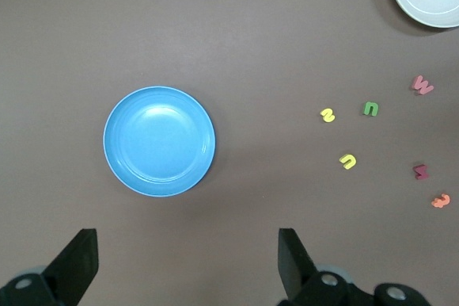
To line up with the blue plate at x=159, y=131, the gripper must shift left.
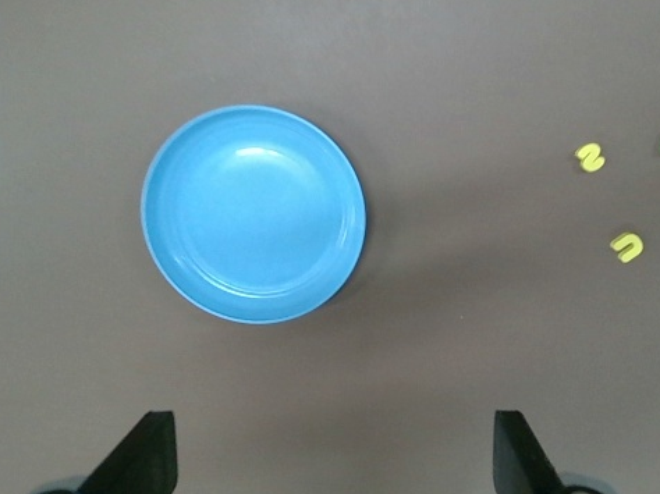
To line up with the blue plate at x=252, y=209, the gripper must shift left.
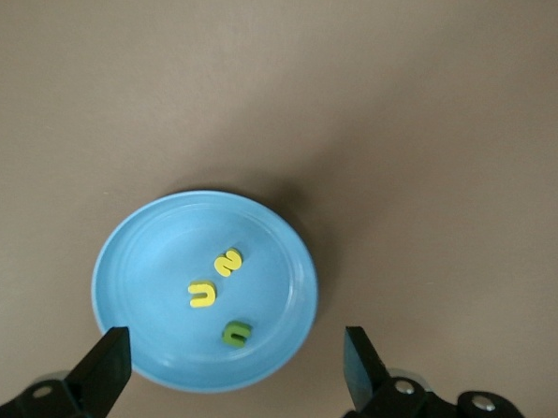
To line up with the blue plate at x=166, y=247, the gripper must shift left.
